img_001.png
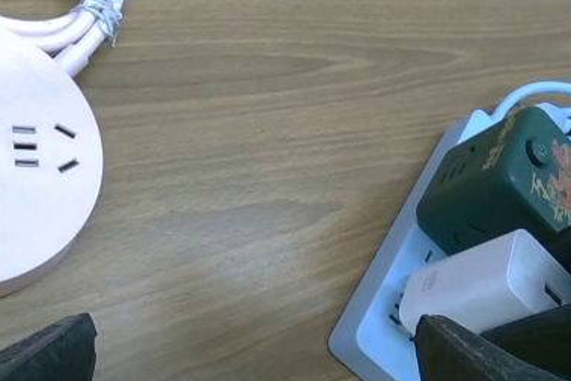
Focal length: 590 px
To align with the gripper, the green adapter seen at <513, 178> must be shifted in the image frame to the left.
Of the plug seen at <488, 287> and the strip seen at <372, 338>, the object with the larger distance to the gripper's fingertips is the strip.
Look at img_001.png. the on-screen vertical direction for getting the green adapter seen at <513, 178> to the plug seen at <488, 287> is down
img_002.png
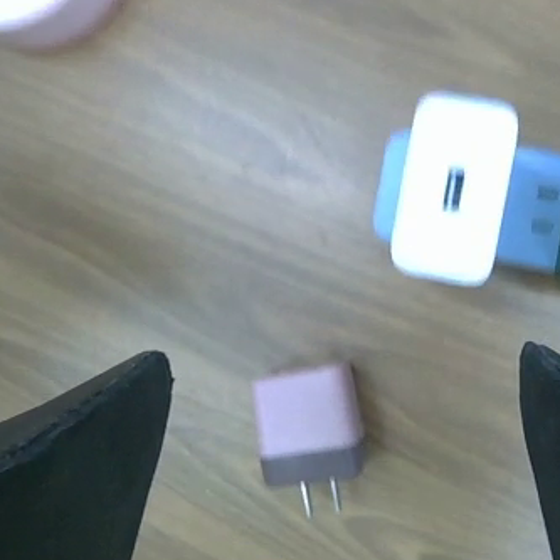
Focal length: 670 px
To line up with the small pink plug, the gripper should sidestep left.
